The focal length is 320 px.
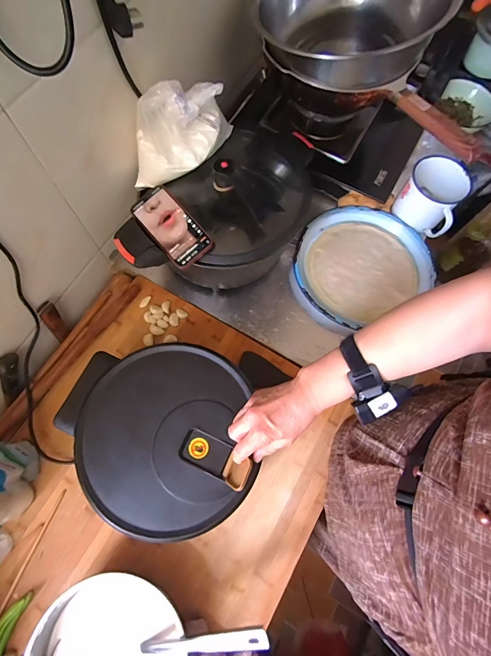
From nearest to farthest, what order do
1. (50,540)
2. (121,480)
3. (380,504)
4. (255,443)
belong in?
(380,504)
(255,443)
(121,480)
(50,540)

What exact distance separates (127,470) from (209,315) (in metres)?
0.34

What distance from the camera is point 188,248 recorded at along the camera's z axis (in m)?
0.56

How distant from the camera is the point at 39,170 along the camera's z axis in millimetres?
457

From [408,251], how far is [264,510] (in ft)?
2.13

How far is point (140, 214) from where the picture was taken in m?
0.58

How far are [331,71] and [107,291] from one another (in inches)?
23.59

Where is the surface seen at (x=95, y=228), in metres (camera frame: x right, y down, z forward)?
(-0.292, -0.192, 0.617)

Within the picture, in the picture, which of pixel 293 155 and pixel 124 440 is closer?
pixel 124 440

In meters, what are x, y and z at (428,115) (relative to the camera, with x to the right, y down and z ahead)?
(0.323, -0.375, 0.577)

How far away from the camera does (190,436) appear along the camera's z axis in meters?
0.50

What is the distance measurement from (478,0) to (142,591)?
153.4 centimetres

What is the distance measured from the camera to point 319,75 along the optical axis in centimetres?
58.0

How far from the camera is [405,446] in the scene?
36.7 cm

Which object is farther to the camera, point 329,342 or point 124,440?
point 329,342

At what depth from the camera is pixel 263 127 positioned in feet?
2.45

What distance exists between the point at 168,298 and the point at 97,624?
1.846 feet

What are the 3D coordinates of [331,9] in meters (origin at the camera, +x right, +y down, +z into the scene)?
(0.180, -0.672, 0.686)

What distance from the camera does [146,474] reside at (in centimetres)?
47.6

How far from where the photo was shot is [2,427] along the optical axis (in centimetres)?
59.4

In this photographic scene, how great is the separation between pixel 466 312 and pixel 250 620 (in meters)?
0.57

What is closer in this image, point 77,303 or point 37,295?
point 37,295

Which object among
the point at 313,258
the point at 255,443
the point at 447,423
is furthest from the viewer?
the point at 313,258
